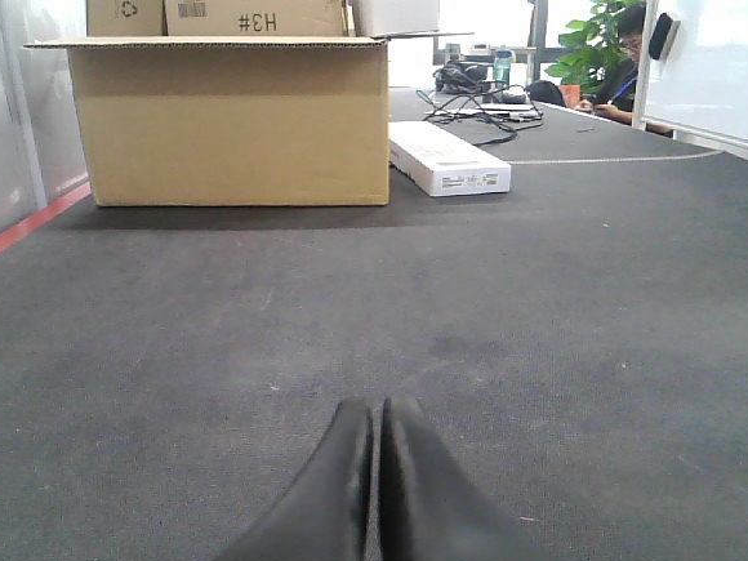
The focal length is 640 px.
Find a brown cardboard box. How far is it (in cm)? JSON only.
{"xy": [212, 121], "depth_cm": 92.2}
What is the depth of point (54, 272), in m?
0.72
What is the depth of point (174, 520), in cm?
35.4
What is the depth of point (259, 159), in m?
0.95
